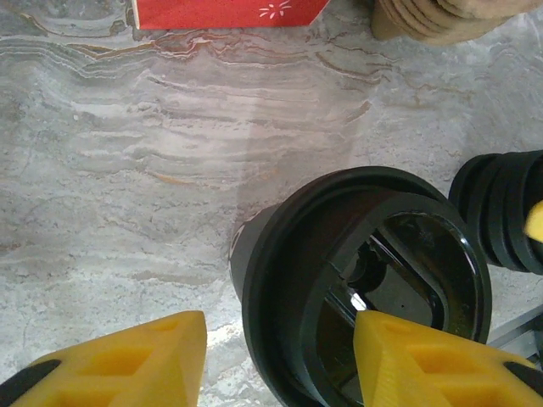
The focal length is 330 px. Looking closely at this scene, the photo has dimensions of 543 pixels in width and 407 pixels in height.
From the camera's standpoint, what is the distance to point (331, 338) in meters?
0.093

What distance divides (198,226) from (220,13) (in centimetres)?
12.2

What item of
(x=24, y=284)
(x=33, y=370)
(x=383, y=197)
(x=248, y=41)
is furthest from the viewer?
(x=248, y=41)

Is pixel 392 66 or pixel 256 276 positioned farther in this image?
pixel 392 66

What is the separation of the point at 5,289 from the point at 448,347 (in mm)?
201

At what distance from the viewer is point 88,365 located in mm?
63

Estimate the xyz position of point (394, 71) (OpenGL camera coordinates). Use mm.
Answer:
(88, 98, -245)

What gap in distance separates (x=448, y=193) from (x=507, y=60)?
134 mm

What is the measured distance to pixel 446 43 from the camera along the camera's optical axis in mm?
204

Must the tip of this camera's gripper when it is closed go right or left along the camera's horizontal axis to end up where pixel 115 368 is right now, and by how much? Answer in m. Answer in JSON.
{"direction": "left", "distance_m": 0.036}

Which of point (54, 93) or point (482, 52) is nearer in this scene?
point (54, 93)

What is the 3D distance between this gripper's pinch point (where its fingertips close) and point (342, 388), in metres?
0.024

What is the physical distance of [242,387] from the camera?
20.7 centimetres

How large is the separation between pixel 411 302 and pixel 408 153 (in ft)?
0.563

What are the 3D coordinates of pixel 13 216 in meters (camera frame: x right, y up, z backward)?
(-0.135, -0.007, -0.170)

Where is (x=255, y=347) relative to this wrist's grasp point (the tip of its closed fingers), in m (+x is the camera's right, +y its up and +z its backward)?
(-0.007, -0.007, -0.004)

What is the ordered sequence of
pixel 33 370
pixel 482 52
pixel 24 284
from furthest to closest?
pixel 482 52 → pixel 24 284 → pixel 33 370

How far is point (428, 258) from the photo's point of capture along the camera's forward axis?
10.4 centimetres

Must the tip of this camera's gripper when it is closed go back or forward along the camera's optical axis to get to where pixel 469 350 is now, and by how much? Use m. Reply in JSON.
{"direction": "back", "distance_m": 0.026}

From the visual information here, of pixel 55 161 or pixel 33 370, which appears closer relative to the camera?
pixel 33 370

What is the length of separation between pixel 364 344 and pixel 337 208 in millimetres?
38

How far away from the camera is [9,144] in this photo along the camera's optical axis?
0.557 ft

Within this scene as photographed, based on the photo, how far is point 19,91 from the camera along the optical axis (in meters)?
0.171

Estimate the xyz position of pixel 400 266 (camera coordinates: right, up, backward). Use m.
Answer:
(0.038, -0.019, -0.100)

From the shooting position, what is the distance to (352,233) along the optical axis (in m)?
0.088

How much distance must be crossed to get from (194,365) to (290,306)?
29mm

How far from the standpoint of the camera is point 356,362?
9.1cm
